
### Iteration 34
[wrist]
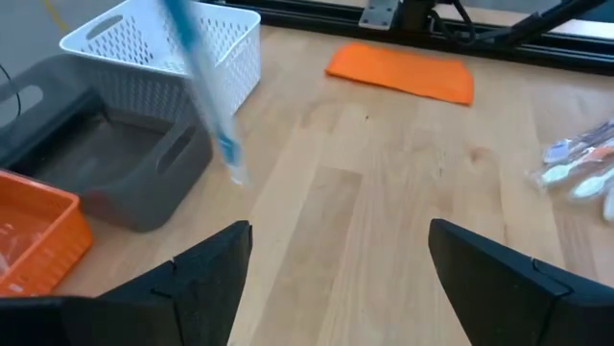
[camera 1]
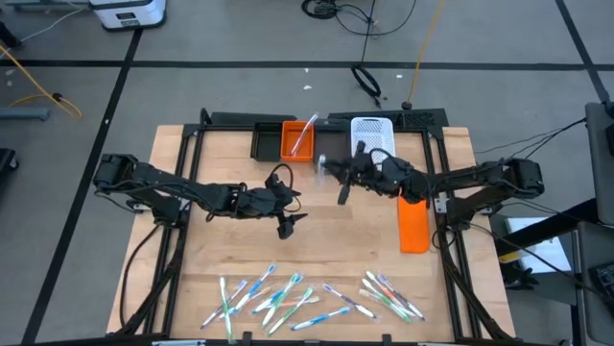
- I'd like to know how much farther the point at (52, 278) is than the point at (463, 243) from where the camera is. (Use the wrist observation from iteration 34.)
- The gap is 15.9 cm.
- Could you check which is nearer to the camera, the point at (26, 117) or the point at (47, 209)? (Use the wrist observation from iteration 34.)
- Looks like the point at (47, 209).

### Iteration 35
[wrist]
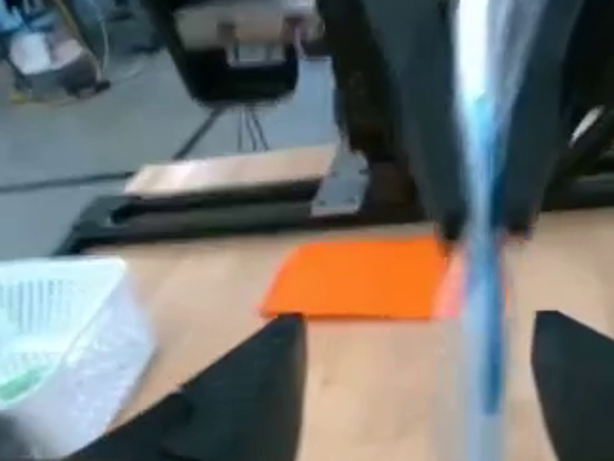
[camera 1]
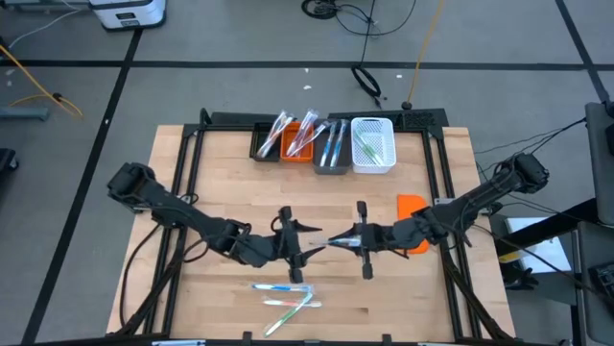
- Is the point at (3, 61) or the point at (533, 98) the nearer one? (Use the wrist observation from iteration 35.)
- The closer one is the point at (533, 98).
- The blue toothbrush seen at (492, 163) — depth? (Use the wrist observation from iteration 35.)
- I'd say 10.3 cm.
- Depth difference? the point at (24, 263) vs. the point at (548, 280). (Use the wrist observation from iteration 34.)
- 15.3 cm, approximately.
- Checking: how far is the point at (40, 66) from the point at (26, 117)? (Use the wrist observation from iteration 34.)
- About 5.6 cm apart.
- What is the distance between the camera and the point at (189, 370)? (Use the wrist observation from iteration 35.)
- That's 50.2 cm.
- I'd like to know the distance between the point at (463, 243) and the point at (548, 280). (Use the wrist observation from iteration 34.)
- The distance is about 2.4 cm.
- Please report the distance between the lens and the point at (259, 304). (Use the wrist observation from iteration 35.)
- 54.5 cm.
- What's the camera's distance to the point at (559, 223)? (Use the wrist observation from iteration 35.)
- Its depth is about 51.6 cm.
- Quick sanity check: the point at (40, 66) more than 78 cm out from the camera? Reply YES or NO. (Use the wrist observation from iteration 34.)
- NO
